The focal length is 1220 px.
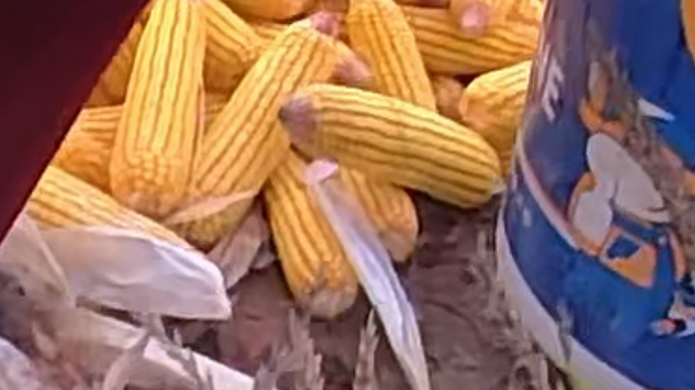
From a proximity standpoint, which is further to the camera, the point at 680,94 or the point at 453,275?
the point at 453,275

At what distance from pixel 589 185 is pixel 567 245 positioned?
0.043 meters

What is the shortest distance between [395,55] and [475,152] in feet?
0.360

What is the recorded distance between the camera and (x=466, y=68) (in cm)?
102.4

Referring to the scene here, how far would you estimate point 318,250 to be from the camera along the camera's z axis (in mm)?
815

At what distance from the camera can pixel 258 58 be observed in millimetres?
890

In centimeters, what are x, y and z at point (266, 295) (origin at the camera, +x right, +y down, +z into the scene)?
(-5.4, 6.8, 82.1)

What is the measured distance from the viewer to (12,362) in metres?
0.553

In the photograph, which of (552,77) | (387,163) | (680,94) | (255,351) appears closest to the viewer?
(680,94)

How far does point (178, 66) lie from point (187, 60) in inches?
0.51

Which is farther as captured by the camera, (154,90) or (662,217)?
(154,90)

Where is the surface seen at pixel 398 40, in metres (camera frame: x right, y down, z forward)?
(0.041, -0.123, 0.960)

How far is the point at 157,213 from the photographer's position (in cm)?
81.7

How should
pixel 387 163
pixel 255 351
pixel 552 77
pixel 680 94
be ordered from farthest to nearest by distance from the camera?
pixel 387 163 > pixel 255 351 > pixel 552 77 > pixel 680 94

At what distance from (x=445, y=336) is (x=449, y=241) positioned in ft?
0.308

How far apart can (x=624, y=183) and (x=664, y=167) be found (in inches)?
1.15

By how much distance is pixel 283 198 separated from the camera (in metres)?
0.865

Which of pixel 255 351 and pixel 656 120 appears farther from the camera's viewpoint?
pixel 255 351

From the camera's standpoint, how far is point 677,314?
603mm

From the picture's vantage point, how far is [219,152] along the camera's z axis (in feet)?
2.831

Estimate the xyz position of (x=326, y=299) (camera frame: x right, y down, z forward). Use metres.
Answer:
(-0.014, 0.068, 0.794)

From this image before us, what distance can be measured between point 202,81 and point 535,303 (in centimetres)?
31.5

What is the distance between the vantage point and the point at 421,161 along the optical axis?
86.2cm
